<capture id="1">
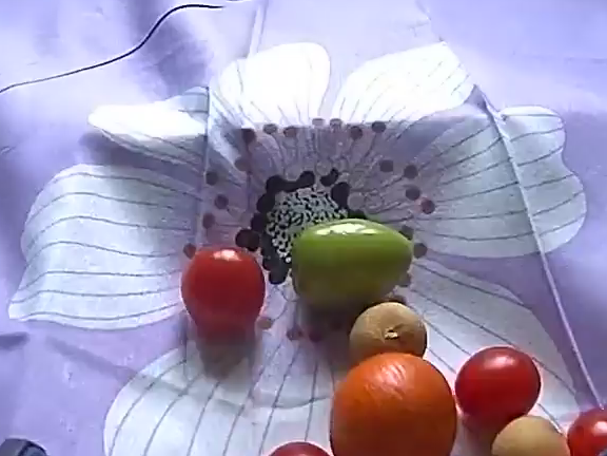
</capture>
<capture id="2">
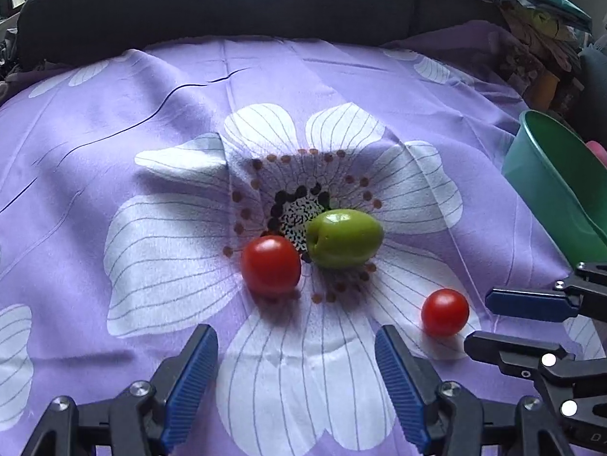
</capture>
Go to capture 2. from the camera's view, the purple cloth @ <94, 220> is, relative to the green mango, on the left.
